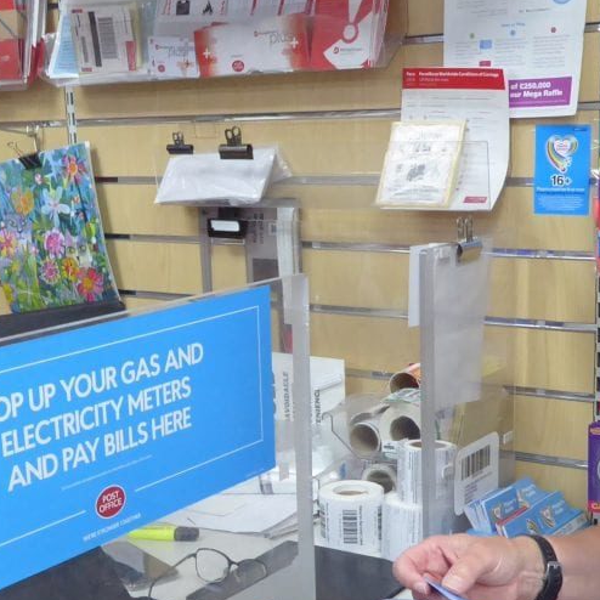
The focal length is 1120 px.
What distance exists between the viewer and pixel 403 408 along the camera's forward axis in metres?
2.20

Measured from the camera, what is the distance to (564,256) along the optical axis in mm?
2282

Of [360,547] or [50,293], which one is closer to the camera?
[360,547]

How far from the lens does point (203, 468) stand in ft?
5.15

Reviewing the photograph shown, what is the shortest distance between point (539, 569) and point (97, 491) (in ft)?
1.92

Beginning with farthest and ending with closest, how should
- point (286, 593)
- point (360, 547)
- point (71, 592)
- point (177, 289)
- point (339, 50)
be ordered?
point (177, 289), point (339, 50), point (360, 547), point (286, 593), point (71, 592)

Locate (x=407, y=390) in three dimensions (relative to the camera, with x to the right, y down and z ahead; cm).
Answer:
(21, 18, 224)

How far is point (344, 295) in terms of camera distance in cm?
254

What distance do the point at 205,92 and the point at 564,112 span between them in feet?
3.12

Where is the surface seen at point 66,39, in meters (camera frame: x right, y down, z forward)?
(-0.61, -0.67, 3.00)

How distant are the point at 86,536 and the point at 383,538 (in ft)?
2.80

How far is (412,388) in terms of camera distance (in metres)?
2.25

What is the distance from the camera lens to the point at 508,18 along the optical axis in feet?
7.56

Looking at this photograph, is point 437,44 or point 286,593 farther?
point 437,44

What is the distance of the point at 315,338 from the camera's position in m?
2.57

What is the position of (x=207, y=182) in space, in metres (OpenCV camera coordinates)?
(-0.22, -0.28, 2.73)

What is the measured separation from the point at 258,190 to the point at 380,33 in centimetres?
46

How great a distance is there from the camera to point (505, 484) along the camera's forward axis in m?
2.38

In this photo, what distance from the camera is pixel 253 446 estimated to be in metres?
1.67

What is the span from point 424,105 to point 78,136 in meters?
1.11

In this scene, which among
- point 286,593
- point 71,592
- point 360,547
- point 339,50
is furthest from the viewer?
point 339,50

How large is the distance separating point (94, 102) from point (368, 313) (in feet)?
3.46
